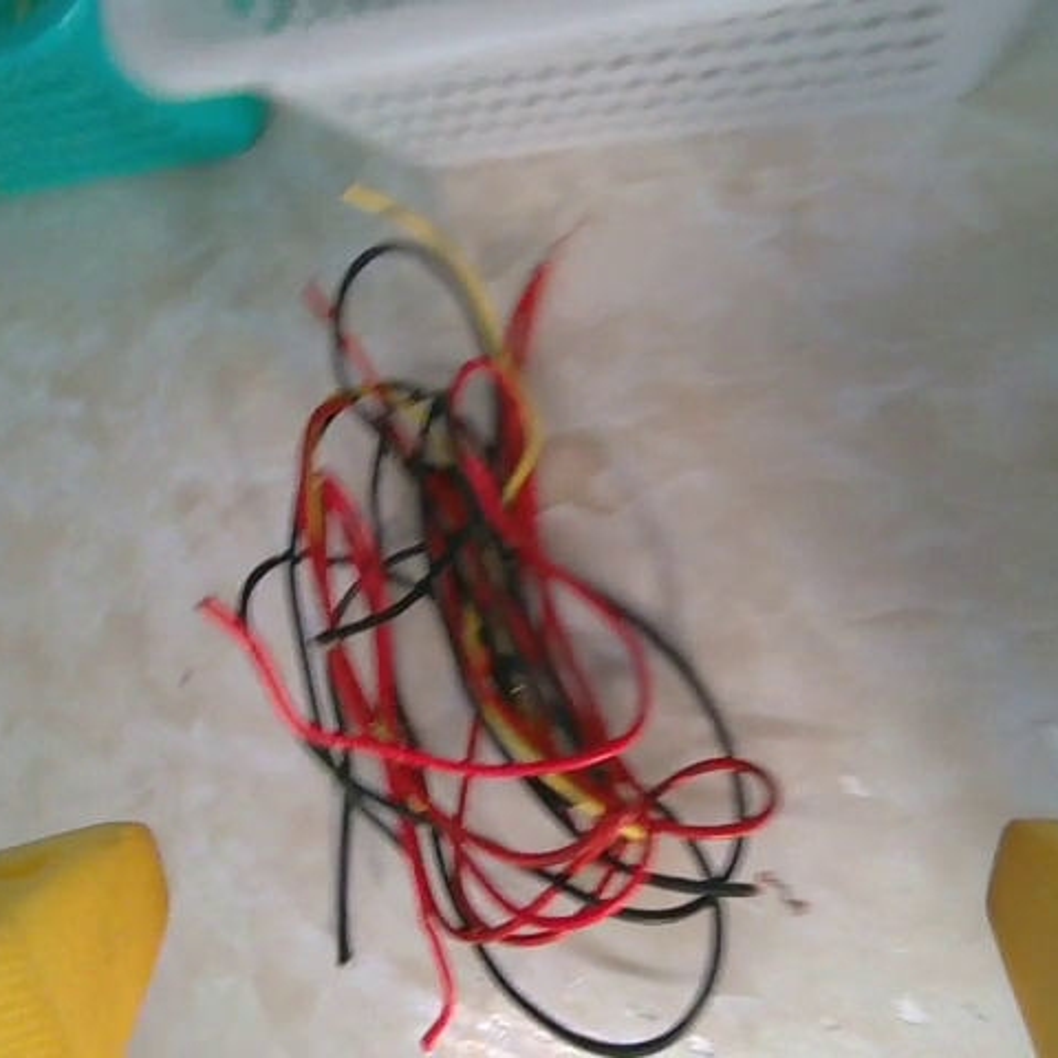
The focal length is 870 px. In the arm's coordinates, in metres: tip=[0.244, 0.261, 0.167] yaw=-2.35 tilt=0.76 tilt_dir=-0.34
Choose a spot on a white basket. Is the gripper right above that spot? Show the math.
White basket: at (878, 54)
Spot straight below the gripper: (786, 784)
Gap right in the picture ≈ 0.039 m
Gap up in the picture ≈ 0.182 m
Picture right, in the arm's axes = (cos(yaw), sin(yaw)) = (cos(-2.35), sin(-2.35)) = (-0.703, -0.711)
Picture up, in the arm's axes = (-sin(yaw), cos(yaw)) = (0.711, -0.703)
Move = gap right * picture right + gap up * picture up = 0.039 * (-0.703, -0.711) + 0.182 * (0.711, -0.703) = (0.102, -0.156) m
New position = tip + move = (0.244, 0.261) + (0.102, -0.156) = (0.346, 0.105) m
Distance to move = sqrt(0.102^2 + (-0.156)^2) = 0.186 m
Lined up (within 0.02 m)? 0.186 >= 0.02, so no
